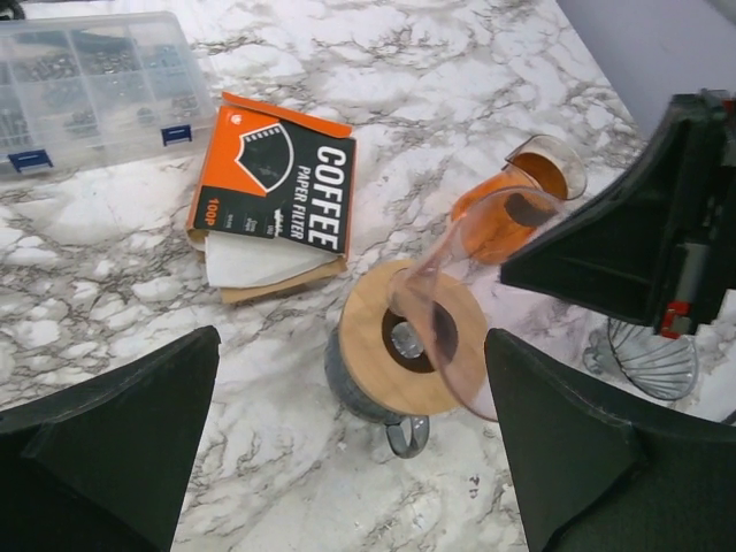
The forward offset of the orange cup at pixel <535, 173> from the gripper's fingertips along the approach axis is 11.4 inches.
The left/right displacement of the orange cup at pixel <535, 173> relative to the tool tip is 6.7 inches right.
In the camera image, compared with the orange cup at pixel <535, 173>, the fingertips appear lower.
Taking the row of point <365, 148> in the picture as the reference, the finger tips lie below it.
